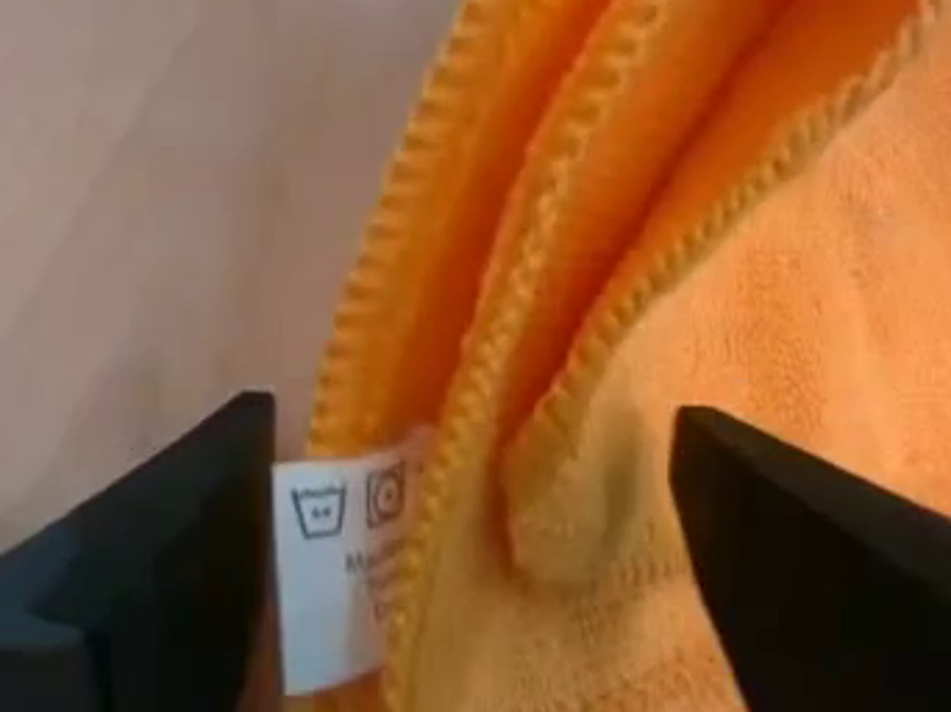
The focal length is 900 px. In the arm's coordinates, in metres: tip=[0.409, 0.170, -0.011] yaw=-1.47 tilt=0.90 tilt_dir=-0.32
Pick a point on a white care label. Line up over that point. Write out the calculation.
White care label: pixel (346, 532)
Spot straight below the gripper: (466, 461)
Gap right in the image ≈ -0.023 m
Gap up in the image ≈ -0.014 m
Image right, in the arm's axes = (cos(yaw), sin(yaw)) = (cos(-1.47), sin(-1.47)) = (0.101, -0.995)
Image up, in the arm's axes = (-sin(yaw), cos(yaw)) = (0.995, 0.101)
Move = gap right · image right + gap up · image up = -0.023 · (0.101, -0.995) + (-0.014) · (0.995, 0.101) = (-0.016, 0.021) m
Goal = tip + move = (0.409, 0.170) + (-0.016, 0.021) = (0.393, 0.191) m
Distance to move = √((-0.016)² + 0.021²) = 0.026 m
Lined up to begin with (within 0.02 m)? 0.026 ≥ 0.02, so no
